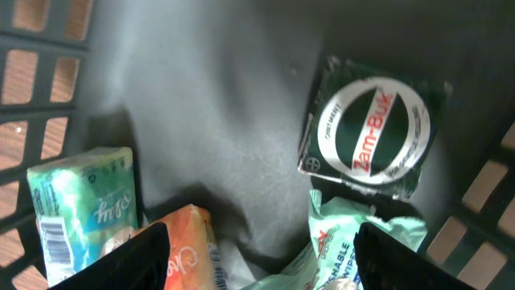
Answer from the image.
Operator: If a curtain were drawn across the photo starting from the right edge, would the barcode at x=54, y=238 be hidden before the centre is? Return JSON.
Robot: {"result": "no"}
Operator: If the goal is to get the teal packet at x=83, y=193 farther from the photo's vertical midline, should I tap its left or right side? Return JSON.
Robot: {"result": "right"}
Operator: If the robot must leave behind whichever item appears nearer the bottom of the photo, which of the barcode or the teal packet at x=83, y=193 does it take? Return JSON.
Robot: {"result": "the teal packet"}
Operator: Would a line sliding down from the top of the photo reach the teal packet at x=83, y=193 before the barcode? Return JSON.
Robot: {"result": "yes"}
